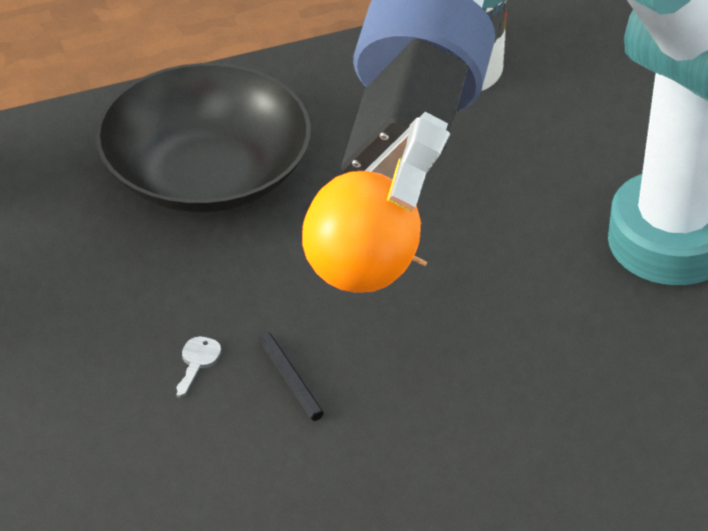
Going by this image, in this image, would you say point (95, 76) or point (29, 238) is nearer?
point (29, 238)

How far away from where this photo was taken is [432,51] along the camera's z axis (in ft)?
3.769

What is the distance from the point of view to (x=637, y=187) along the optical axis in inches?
56.28

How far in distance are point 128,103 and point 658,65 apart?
40.1cm

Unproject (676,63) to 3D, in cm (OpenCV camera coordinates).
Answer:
(19.9, -12.5, 129.3)

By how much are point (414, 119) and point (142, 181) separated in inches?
15.45

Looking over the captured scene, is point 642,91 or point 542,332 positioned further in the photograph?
point 642,91

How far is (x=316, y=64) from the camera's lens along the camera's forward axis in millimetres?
1580

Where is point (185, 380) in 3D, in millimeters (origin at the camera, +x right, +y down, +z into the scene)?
(-108, 74, 1344)

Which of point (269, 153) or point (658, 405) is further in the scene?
point (269, 153)

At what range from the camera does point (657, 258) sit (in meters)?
1.392

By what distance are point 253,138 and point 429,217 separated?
0.482 ft

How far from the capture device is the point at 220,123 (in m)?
1.520

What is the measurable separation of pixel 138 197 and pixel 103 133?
0.051 m

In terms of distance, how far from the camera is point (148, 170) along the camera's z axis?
1487 millimetres

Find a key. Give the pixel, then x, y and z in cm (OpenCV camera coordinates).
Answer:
(197, 359), at (-10.1, 6.1, 135.6)

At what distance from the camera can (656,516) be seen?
49.95 inches

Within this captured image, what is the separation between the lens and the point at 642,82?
5.135 feet
